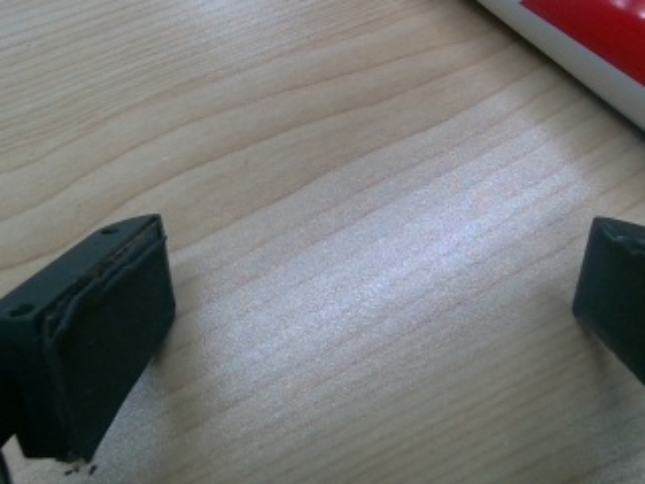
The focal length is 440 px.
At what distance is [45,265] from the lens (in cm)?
10.6

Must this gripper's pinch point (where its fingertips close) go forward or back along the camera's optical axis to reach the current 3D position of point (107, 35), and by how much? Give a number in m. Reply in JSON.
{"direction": "forward", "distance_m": 0.024}

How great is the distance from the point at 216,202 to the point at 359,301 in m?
0.044

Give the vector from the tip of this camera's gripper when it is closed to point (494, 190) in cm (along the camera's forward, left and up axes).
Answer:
(0.0, -2.9, 1.5)

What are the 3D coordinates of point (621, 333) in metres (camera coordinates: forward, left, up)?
(0.073, -0.052, -0.016)

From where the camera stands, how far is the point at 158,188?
0.114 m

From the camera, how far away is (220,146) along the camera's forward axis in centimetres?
11.8

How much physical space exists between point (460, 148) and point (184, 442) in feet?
0.317

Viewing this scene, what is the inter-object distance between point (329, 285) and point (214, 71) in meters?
0.073

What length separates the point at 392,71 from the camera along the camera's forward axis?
0.127 metres

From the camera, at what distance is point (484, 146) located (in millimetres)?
116

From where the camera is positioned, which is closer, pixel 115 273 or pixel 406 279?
pixel 115 273

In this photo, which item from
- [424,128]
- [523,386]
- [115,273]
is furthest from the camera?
[424,128]

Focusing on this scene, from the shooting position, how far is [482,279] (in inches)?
4.02

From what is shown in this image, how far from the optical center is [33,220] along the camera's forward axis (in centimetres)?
11.1

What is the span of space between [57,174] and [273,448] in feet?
0.287

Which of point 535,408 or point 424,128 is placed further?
point 424,128

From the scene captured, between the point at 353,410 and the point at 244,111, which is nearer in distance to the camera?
the point at 353,410

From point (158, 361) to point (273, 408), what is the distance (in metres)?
0.027

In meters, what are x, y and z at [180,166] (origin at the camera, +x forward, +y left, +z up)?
(0.116, 0.037, 0.020)

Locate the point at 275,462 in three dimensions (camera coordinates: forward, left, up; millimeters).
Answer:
(89, 9, -45)

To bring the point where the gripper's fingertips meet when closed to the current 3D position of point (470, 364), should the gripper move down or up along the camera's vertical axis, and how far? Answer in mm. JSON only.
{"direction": "down", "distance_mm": 25}

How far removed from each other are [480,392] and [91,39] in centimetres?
14.5

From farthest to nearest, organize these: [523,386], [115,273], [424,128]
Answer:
[424,128] > [523,386] > [115,273]

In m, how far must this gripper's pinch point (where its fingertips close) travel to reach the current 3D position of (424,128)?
0.036

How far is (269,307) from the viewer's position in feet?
0.332

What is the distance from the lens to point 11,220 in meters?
0.111
